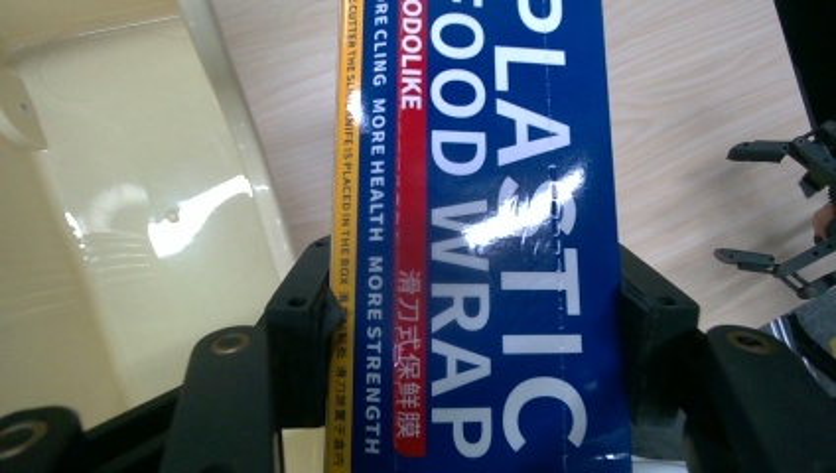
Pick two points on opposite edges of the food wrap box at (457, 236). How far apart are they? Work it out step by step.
Real size ≈ 5.5 cm
Opposite edges: (334, 236), (616, 236)
Size in pixels = 616 - 334 = 282 px
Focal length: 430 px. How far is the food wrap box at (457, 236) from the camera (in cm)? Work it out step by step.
Distance = focal length · real size / size in pixels = 430 · 5.5 / 282 = 8.4 cm
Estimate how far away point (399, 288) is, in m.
0.079
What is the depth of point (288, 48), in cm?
33.6
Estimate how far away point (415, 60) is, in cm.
8.6
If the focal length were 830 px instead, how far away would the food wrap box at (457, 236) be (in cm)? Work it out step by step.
Distance = focal length · real size / size in pixels = 830 · 5.5 / 282 = 16.2 cm
